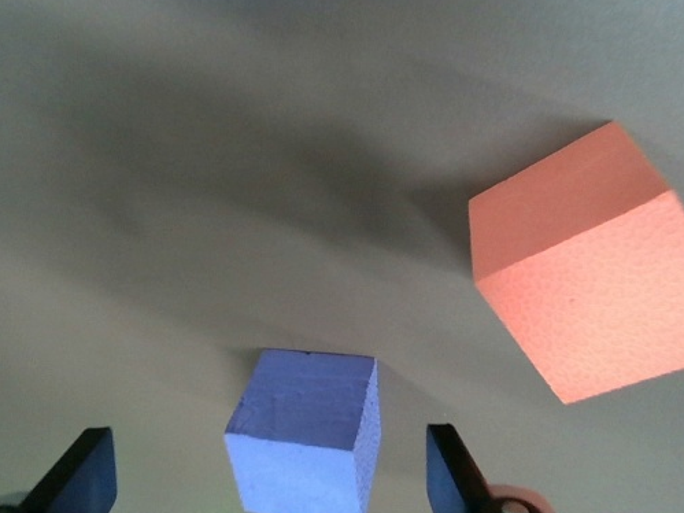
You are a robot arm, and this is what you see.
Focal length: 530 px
<question>i need the depth for the purple block at (304, 458)
Reply in plain English.</question>
<answer>Roughly 240mm.</answer>
<question>Which has the lower depth value, the spot at (457, 504) or the spot at (607, 379)? Reply in plain English.</question>
<answer>The spot at (457, 504) sits closer.</answer>
<question>camera to the spot at (203, 313) longer than camera to the spot at (13, 30)? (yes/no)</question>
<answer>yes</answer>
